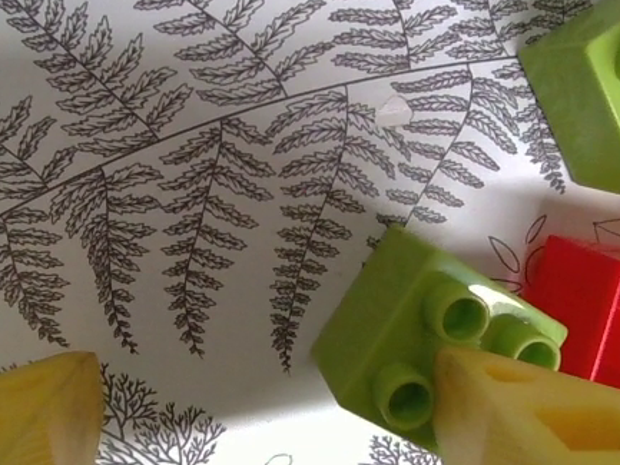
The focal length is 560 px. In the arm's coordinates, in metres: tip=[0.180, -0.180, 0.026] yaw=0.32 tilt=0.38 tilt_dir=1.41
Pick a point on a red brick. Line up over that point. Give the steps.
Red brick: at (614, 328)
Going straight down, the gripper lands at: (249, 336)
Gap right in the picture ≈ 0.063 m
Gap up in the picture ≈ 0.005 m
Picture right, in the arm's axes = (cos(yaw), sin(yaw)) = (cos(0.32), sin(0.32)) = (0.949, 0.315)
Picture up, in the arm's axes = (-sin(yaw), cos(yaw)) = (-0.315, 0.949)
Move = gap right × picture right + gap up × picture up = 0.063 × (0.949, 0.315) + 0.005 × (-0.315, 0.949) = (0.058, 0.025) m
Goal = tip + move = (0.180, -0.180) + (0.058, 0.025) = (0.238, -0.155) m
Length of the move = √(0.058² + 0.025²) = 0.063 m
Lined up before moving (within 0.02 m)? 0.063 ≥ 0.02, so no
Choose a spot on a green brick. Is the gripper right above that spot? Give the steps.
Green brick: at (407, 321)
Going straight down, the gripper lands at: (249, 336)
Gap right in the picture ≈ 0.024 m
Gap up in the picture ≈ 0.009 m
Picture right, in the arm's axes = (cos(yaw), sin(yaw)) = (cos(0.32), sin(0.32)) = (0.949, 0.315)
Picture up, in the arm's axes = (-sin(yaw), cos(yaw)) = (-0.315, 0.949)
Move = gap right × picture right + gap up × picture up = 0.024 × (0.949, 0.315) + 0.009 × (-0.315, 0.949) = (0.020, 0.016) m
Goal = tip + move = (0.180, -0.180) + (0.020, 0.016) = (0.200, -0.164) m
Length of the move = √(0.020² + 0.016²) = 0.026 m
Lined up (within 0.02 m)? 0.026 ≥ 0.02, so no
